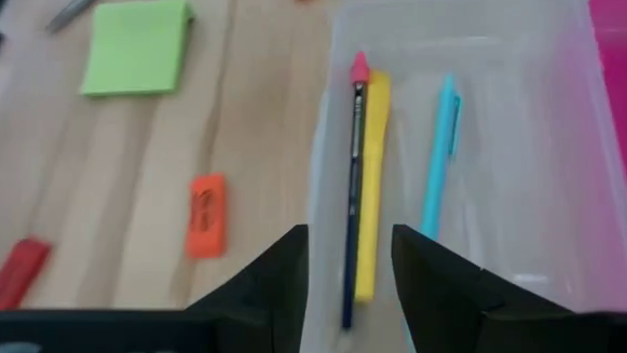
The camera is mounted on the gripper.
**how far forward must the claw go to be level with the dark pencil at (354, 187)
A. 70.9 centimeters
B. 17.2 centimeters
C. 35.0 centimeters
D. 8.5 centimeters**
D

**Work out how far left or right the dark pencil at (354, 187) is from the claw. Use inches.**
0.4 inches to the right

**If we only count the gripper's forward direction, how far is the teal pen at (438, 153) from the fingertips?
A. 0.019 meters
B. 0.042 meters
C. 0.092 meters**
C

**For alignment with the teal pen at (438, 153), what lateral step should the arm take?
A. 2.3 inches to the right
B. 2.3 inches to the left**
A

